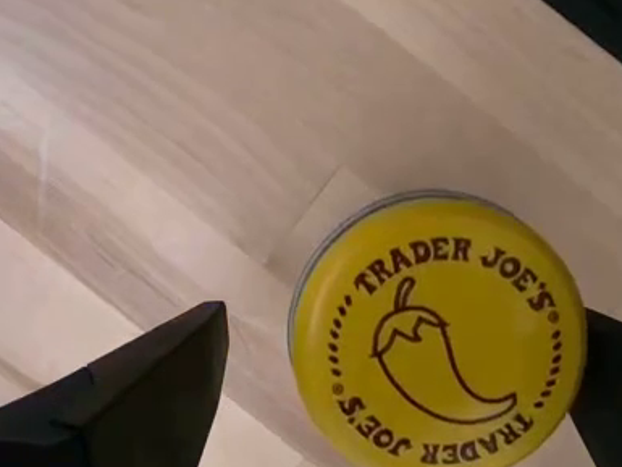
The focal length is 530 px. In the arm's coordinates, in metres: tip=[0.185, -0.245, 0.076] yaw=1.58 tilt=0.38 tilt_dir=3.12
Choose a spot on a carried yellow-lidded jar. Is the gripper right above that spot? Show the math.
Carried yellow-lidded jar: at (438, 346)
Spot straight below the gripper: (385, 332)
Offset right in the picture ≈ 0.006 m
Offset up in the picture ≈ 0.002 m
Picture right, in the arm's axes = (cos(yaw), sin(yaw)) = (cos(1.58), sin(1.58)) = (-0.009, 1.000)
Picture up, in the arm's axes = (-sin(yaw), cos(yaw)) = (-1.000, -0.009)
Move = offset right · picture right + offset up · picture up = 0.006 · (-0.009, 1.000) + 0.002 · (-1.000, -0.009) = (-0.002, 0.006) m
Target = tip + move = (0.185, -0.245) + (-0.002, 0.006) = (0.183, -0.239) m
Distance to move = √((-0.002)² + 0.006²) = 0.006 m
Lined up (within 0.02 m)? 0.006 < 0.02, so yes
